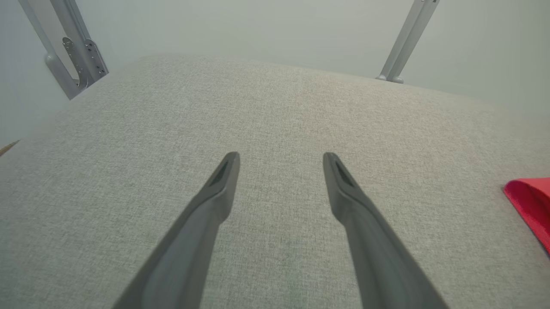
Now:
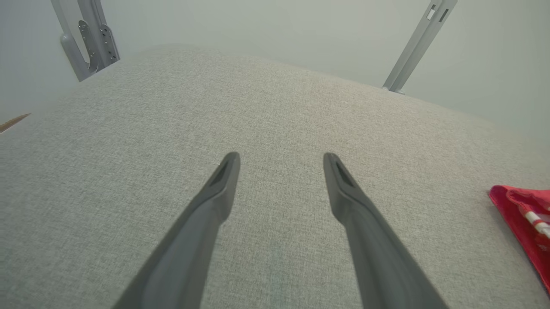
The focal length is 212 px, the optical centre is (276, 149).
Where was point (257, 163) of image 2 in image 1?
[249, 181]
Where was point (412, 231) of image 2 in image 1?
[423, 241]
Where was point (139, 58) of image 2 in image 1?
[120, 74]
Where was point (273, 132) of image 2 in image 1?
[265, 144]
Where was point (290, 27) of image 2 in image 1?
[278, 23]
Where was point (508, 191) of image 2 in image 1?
[523, 186]
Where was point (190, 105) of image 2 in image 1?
[174, 122]
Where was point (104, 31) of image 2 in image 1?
[89, 45]
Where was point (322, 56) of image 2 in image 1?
[315, 49]
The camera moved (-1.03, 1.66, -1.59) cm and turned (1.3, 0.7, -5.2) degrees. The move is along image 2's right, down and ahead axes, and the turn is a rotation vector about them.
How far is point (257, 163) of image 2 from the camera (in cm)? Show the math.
In image 1: (249, 181)
Lens distortion: small
Corrected for the turn = (249, 181) rotated by (-1.3, -0.7, 5.2) degrees = (243, 183)
Shift in y = 183 - 163 = 20 px
Pixels from centre = 183 - 149 = 34 px
Depth = (focal length * move down - pixels from centre * move ahead) / shift = (212 * 1.66 - 34 * (-1.59)) / 20 = (351.92 - (-54.06)) / 20 = 405.98 / 20 = 20.3 cm
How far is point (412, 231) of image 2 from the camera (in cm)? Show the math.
In image 1: (423, 241)
Lens distortion: small
Corrected for the turn = (423, 241) rotated by (-1.3, -0.7, 5.2) degrees = (412, 259)
Shift in y = 259 - 231 = 28 px
Pixels from centre = 259 - 149 = 110 px
Depth = (focal length * move down - pixels from centre * move ahead) / shift = (212 * 1.66 - 110 * (-1.59)) / 28 = (351.92 - (-174.9)) / 28 = 526.82 / 28 = 18.8 cm
